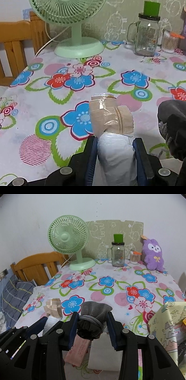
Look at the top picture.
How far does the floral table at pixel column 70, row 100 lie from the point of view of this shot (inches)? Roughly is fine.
~13 inches
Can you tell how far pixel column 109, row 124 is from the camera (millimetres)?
~117 millimetres
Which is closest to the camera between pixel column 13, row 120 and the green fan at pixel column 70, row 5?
pixel column 13, row 120
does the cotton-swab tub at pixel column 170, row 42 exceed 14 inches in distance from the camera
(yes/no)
yes
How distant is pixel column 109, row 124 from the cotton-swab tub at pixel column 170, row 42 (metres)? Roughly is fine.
~0.53 metres
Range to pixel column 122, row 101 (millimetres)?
~321 millimetres
